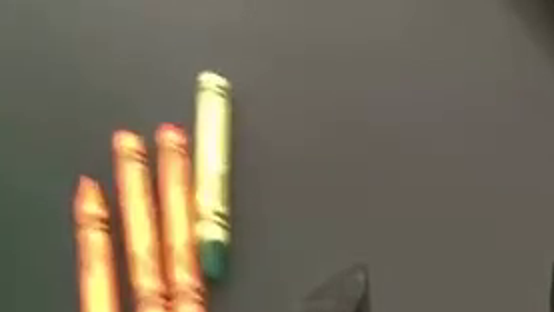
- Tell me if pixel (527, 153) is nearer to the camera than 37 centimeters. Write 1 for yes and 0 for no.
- 1
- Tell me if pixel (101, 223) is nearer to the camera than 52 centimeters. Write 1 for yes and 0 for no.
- 1
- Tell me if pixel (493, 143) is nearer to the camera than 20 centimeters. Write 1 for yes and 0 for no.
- 0
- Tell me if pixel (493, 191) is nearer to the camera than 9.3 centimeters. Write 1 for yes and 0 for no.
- 0
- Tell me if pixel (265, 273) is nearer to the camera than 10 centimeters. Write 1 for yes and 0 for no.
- 0
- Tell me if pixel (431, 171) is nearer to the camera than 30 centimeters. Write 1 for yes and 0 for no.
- 1
